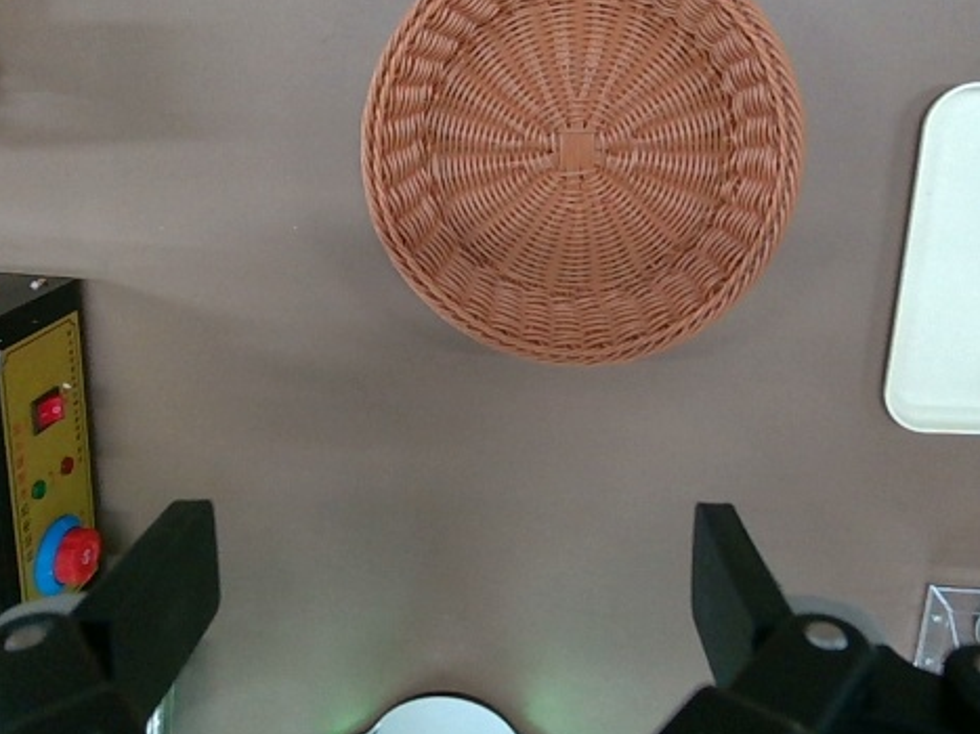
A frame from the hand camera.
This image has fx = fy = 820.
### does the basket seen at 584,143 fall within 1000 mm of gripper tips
Yes

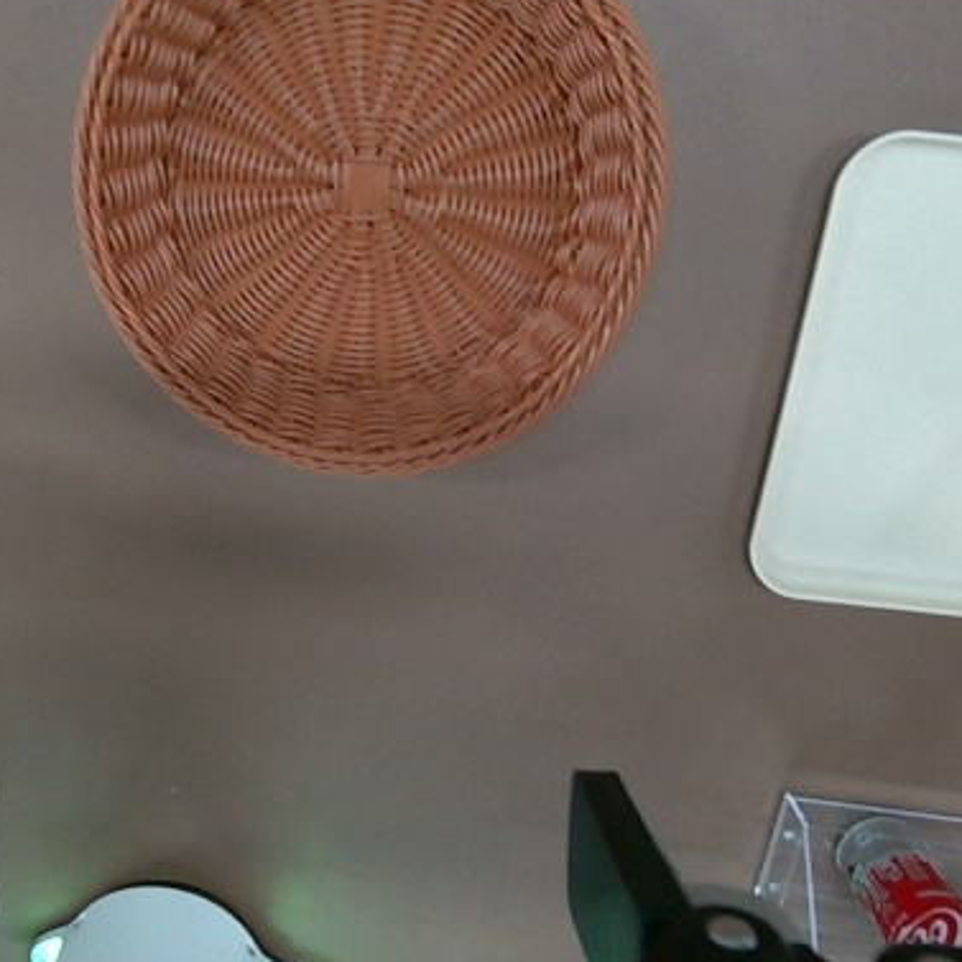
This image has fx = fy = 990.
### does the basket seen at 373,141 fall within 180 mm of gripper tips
No

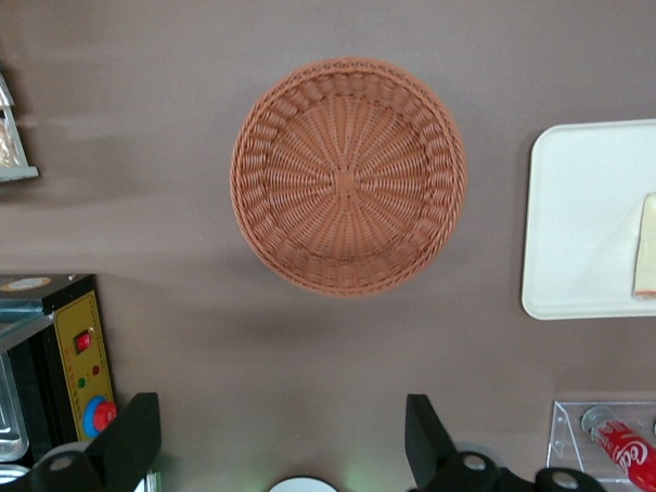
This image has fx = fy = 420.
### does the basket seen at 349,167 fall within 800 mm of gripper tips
Yes

